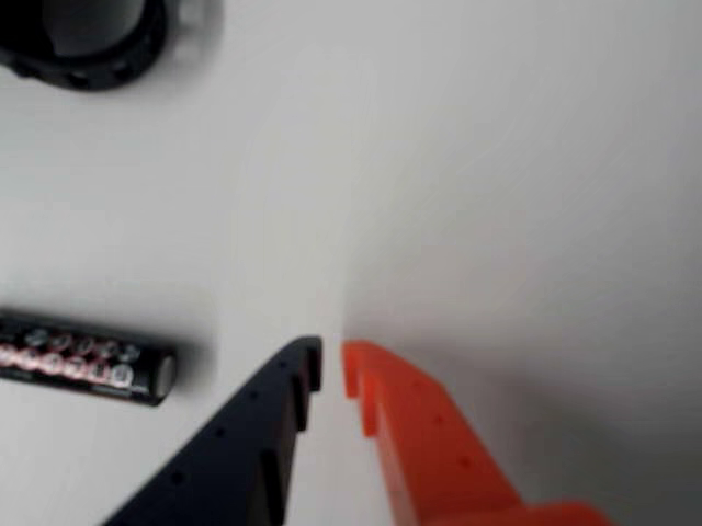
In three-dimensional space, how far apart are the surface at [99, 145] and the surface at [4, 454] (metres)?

0.043 m

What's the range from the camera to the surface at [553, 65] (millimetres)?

122 mm

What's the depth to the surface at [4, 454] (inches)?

4.9 in

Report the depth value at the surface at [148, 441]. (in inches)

4.9 in

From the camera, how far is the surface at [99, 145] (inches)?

4.9 in

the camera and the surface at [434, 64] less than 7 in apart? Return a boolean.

True

